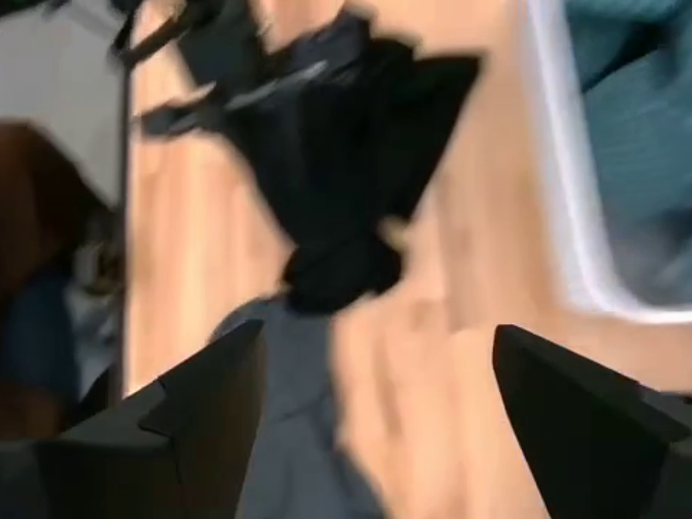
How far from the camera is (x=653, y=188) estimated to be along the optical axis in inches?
14.70

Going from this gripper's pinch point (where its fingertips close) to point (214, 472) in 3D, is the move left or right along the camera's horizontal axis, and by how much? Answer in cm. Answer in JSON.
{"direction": "left", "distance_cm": 3.0}

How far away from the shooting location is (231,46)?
332mm

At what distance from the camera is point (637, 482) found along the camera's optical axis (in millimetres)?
63

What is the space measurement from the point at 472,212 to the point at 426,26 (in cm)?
20.9

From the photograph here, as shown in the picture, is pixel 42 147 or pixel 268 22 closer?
pixel 268 22

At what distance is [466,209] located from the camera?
443 mm

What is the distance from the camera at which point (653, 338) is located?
38.1 centimetres

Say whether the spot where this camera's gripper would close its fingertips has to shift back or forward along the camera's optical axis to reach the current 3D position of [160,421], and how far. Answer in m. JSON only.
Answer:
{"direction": "back", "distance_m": 0.049}

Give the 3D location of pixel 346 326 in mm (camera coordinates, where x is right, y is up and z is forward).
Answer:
(1, -66, 458)

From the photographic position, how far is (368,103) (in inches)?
17.66

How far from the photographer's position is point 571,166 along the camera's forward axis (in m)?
0.23

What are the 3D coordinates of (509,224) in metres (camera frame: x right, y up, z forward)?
(0.150, 0.033, 0.429)

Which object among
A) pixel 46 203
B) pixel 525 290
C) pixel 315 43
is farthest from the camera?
pixel 46 203

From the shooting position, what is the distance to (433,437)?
416 millimetres

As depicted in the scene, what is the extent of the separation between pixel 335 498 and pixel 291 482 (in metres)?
0.04

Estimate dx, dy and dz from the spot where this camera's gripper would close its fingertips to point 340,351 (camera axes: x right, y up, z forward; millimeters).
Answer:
(-14, -71, 345)

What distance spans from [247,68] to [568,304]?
1.074 feet

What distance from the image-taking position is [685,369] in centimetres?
37.0

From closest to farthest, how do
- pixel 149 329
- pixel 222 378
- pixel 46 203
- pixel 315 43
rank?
pixel 222 378 < pixel 315 43 < pixel 149 329 < pixel 46 203

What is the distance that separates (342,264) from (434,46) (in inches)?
9.72

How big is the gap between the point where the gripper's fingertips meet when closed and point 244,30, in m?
0.29

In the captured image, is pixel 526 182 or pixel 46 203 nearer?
pixel 526 182

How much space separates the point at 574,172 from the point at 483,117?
24.8 cm

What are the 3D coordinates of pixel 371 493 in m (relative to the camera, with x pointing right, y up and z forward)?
(0.023, -0.213, 0.420)

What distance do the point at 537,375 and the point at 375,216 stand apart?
0.36 metres

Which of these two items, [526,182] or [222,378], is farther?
[526,182]
